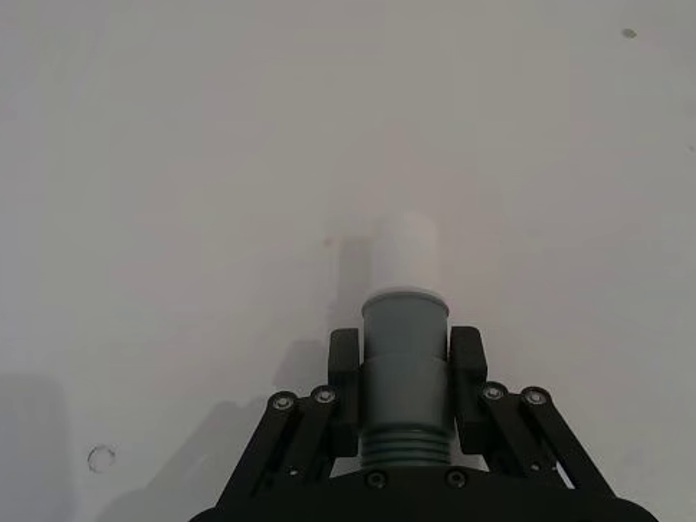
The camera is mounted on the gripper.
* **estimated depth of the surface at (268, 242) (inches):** 8
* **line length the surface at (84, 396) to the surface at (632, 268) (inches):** 7
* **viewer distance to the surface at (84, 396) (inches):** 7
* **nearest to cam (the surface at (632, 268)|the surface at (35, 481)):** surface at (35, 481)
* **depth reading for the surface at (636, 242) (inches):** 8
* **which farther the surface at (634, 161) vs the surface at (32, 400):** surface at (634, 161)
